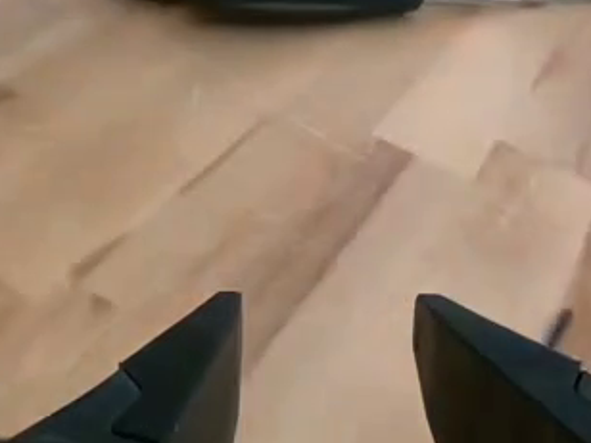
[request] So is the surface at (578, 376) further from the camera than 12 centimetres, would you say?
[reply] No
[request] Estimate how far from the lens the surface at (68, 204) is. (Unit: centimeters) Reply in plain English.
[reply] It's about 20.5 centimetres away.
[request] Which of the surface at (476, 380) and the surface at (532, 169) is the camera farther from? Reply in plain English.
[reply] The surface at (532, 169) is further away.
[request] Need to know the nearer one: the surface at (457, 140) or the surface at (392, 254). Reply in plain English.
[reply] The surface at (392, 254) sits closer.
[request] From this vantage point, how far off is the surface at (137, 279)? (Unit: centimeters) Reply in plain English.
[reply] Approximately 18.9 centimetres.
